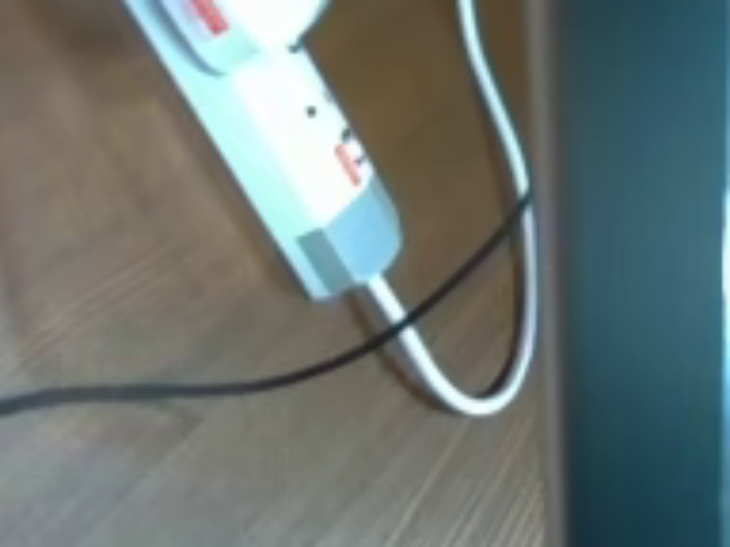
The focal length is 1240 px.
I want the one farther from the camera, the grey bar at <644, 203> or the surface at <150, 522>.
surface at <150, 522>

Tell me the distance from the viewpoint to the surface at <17, 203>. (in mm) Number only.
435

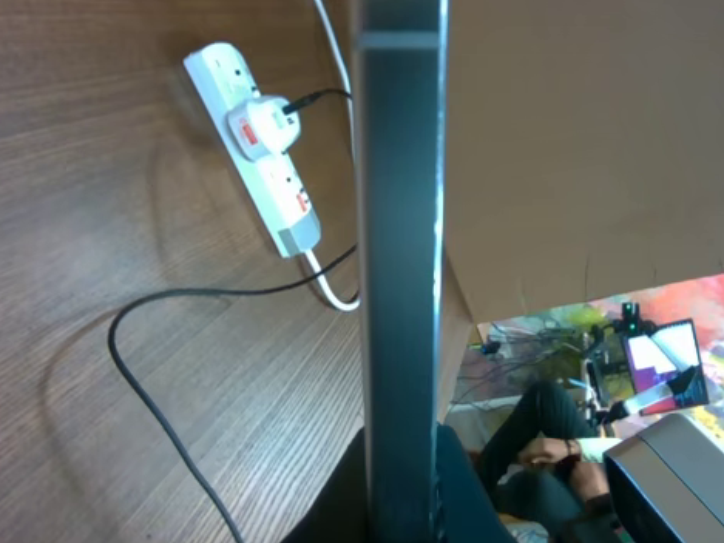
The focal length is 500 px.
I want the one farther from the camera, the grey bar at <402, 227> or the white plug at <261, 127>.
white plug

Tell me the distance from the viewpoint to the brown board at <659, 133>. (in mm) Number only.
699

